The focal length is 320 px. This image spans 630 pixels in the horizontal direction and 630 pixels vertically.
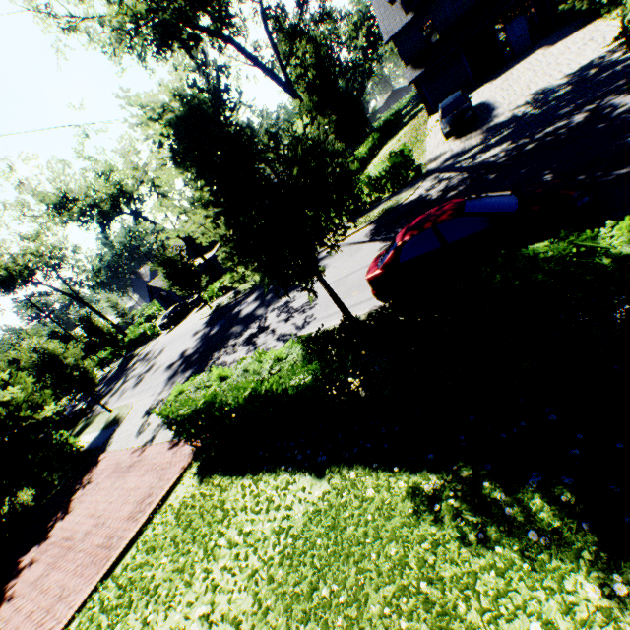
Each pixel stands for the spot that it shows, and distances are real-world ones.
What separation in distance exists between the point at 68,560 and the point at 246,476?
5.95 metres

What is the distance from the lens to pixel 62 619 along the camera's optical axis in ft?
20.7

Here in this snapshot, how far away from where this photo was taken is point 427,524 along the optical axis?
3766 mm

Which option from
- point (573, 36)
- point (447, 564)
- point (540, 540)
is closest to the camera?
point (540, 540)

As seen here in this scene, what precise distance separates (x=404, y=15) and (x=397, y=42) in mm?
1749

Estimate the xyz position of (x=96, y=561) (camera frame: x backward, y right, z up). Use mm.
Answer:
(-7395, -5118, -5789)

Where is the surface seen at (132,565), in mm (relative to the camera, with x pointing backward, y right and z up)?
(-6449, -3739, -5129)

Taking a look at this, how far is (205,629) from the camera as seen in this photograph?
4.30 meters

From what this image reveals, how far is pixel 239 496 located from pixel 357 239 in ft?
42.7

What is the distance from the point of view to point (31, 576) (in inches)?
341

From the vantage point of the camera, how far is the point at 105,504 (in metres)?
9.84

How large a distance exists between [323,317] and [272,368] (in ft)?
15.4

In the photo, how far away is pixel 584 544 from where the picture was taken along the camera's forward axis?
9.23ft

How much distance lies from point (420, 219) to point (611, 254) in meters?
4.79

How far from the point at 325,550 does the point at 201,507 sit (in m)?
3.74

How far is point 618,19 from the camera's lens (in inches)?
629

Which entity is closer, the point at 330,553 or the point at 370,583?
the point at 370,583

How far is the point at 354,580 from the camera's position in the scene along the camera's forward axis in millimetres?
3736

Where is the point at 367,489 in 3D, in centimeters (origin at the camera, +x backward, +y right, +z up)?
(-464, 78, -257)

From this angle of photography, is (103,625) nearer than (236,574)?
No

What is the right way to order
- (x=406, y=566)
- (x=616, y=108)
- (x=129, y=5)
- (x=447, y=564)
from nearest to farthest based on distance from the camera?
(x=447, y=564), (x=406, y=566), (x=616, y=108), (x=129, y=5)

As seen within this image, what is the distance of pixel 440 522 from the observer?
3.68 metres
